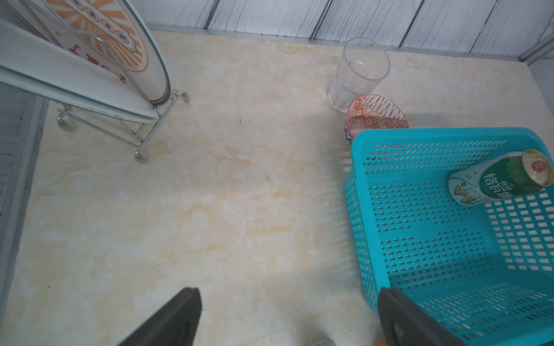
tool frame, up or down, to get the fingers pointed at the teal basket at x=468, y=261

down

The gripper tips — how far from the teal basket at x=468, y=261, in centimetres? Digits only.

42.1

